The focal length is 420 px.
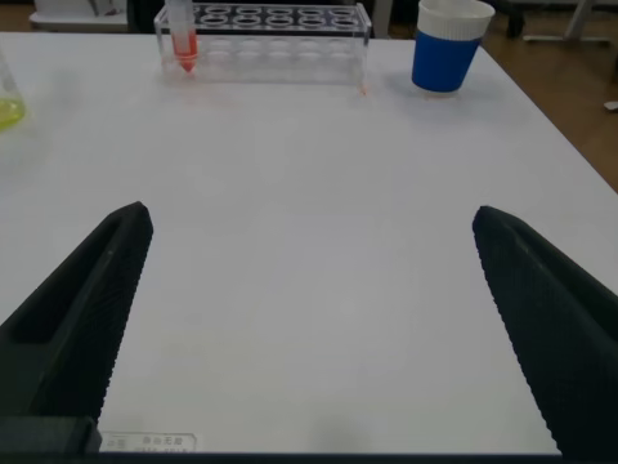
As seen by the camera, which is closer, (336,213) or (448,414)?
(448,414)

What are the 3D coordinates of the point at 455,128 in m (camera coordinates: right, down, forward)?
(0.152, -0.109, 0.450)

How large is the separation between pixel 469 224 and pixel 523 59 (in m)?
2.647

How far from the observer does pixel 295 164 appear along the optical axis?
0.389 meters

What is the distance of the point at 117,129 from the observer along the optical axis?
0.416 metres

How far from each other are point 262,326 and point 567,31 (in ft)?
10.560

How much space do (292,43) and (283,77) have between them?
0.041m

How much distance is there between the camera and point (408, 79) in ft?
1.743

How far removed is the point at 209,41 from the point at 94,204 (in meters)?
0.253

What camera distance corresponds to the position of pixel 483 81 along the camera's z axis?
0.537 metres

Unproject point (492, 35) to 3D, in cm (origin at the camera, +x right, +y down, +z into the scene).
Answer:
(118.8, -127.7, 279.7)

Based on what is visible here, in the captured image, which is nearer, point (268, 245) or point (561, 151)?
point (268, 245)

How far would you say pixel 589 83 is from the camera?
2317 mm

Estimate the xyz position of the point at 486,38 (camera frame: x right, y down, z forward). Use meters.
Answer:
(1.129, -1.241, 2.753)

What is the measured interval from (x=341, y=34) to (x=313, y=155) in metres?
0.177

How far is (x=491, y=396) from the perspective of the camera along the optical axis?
0.239 m

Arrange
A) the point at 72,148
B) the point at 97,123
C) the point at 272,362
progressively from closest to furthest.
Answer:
the point at 272,362
the point at 72,148
the point at 97,123

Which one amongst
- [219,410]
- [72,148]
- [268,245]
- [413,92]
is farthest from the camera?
[413,92]

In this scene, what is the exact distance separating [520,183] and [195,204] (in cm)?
28.7

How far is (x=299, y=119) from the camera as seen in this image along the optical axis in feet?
1.471

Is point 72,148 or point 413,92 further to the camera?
point 413,92

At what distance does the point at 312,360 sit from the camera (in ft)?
0.810

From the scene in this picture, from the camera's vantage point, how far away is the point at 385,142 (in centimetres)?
42.2
